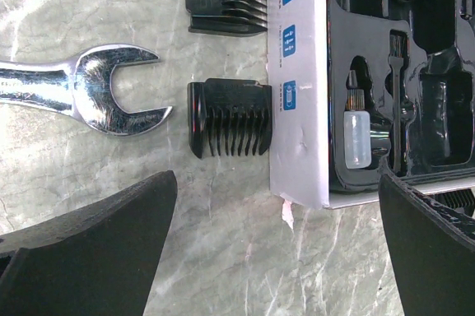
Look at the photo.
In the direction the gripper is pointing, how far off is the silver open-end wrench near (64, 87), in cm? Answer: approx. 4.3cm
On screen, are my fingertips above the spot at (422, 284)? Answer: yes
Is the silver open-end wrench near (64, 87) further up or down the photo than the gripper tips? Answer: up
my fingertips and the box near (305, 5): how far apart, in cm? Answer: approx. 9.1cm
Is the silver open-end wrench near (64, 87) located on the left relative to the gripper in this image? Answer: yes
